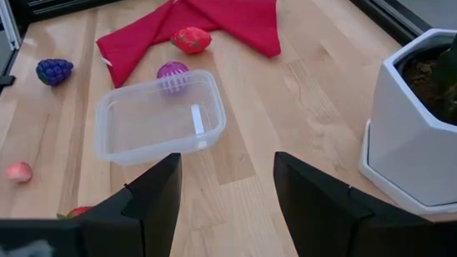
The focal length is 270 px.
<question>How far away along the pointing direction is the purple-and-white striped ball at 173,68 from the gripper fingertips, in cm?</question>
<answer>32.9</answer>
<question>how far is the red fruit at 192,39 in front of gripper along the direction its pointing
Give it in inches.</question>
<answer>15.8</answer>
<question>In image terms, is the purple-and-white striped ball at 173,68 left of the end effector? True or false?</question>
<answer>True</answer>
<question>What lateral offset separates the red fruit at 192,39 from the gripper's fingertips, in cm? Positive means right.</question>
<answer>-2.8</answer>
